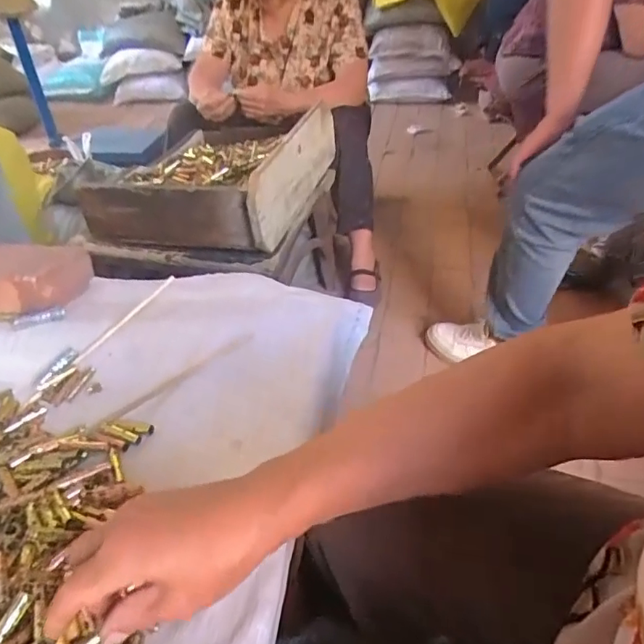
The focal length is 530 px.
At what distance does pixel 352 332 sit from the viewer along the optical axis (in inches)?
22.72

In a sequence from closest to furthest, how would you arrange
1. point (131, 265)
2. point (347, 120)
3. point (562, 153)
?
1. point (562, 153)
2. point (131, 265)
3. point (347, 120)

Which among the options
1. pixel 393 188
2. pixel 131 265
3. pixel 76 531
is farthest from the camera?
pixel 393 188

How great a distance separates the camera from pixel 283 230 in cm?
99.8

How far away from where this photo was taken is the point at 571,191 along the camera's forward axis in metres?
0.916

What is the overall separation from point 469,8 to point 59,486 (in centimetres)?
265.7

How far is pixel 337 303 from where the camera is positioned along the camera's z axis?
608 millimetres

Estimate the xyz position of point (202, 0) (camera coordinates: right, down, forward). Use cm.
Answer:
(-51.9, -140.1, 231.8)

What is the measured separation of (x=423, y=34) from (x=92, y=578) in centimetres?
273.2

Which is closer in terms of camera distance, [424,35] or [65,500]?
[65,500]

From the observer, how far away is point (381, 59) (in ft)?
8.525

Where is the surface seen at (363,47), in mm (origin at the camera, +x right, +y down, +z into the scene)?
(104, -684, 1326)

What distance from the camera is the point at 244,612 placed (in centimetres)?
34.0

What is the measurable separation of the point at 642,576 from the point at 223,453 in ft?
0.992

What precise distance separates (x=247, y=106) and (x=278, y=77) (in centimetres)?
28.9

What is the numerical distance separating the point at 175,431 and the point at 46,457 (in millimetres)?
104

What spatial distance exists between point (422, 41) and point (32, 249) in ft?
7.814

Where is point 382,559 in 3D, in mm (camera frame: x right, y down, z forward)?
(56, 219, 490)

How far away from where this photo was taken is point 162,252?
0.983 m

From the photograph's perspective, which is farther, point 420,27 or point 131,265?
point 420,27

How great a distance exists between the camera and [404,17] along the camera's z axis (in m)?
2.453

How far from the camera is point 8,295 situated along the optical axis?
596 mm

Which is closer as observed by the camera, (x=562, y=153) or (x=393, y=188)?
(x=562, y=153)
